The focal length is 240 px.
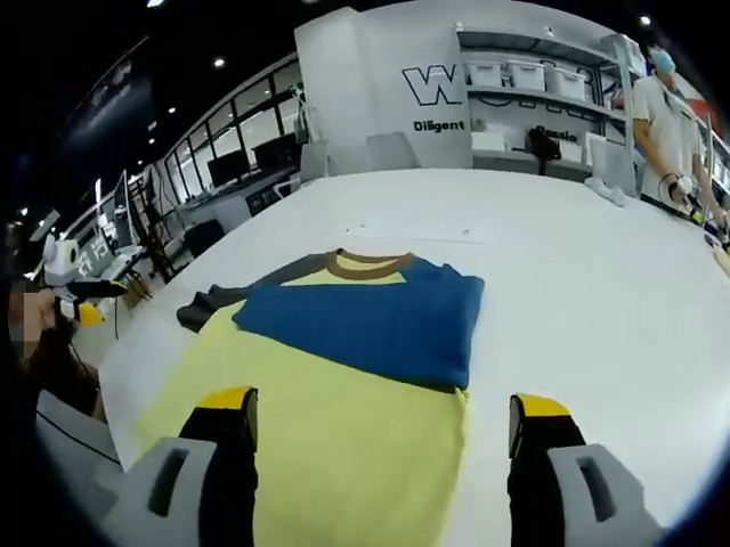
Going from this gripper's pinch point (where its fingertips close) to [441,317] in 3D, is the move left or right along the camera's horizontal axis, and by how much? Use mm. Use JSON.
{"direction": "right", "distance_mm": 53}

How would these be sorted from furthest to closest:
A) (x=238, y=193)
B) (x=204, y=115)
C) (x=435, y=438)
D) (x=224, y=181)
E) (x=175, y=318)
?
1. (x=204, y=115)
2. (x=224, y=181)
3. (x=238, y=193)
4. (x=175, y=318)
5. (x=435, y=438)

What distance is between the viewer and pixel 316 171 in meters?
1.91

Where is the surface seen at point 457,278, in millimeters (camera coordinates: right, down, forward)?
(96, -9, 279)

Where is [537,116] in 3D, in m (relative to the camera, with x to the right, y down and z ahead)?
(1.578, -1.676, 1.536)

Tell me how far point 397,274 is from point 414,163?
6.327 feet

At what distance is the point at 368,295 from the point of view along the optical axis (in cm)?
29.1

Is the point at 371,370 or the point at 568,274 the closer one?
the point at 371,370

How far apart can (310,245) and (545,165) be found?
1.89 m

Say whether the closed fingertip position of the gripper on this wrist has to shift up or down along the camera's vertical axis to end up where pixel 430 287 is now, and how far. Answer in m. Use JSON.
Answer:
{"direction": "up", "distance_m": 0.053}

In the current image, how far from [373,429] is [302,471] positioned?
6.8 cm

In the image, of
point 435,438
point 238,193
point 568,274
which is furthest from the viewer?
point 238,193

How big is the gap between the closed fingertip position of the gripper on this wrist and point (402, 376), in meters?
0.08

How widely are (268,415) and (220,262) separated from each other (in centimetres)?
45.0

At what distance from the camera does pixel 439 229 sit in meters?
0.42

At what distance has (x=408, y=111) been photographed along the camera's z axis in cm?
198.8

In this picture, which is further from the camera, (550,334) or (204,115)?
(204,115)

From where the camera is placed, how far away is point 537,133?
139.2 cm

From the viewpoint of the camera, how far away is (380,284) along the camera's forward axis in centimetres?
30.5

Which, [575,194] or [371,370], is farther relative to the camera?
[575,194]

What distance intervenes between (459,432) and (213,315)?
0.34 m

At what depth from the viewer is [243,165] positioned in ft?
7.78

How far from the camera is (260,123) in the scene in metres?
2.92

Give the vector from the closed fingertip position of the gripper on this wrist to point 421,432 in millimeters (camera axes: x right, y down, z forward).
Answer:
(21, 56, 29)

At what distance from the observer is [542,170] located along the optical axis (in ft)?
4.55

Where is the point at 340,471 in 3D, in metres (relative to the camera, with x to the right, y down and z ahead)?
(-0.028, 0.138, 0.138)

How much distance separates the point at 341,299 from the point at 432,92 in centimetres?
254.1
